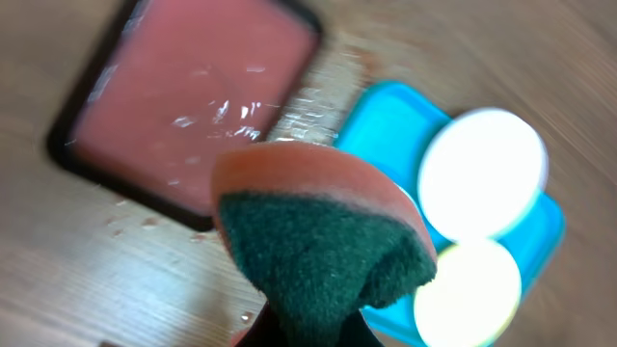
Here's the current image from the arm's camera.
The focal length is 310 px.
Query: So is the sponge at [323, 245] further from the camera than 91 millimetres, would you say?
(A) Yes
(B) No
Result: (B) No
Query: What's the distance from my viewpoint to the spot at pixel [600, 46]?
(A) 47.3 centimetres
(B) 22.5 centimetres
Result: (A) 47.3 centimetres
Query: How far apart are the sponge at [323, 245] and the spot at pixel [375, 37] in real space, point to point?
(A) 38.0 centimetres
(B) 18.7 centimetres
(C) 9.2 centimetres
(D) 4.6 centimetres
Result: (A) 38.0 centimetres
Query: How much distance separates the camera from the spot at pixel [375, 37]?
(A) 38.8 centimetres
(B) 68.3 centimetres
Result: (A) 38.8 centimetres
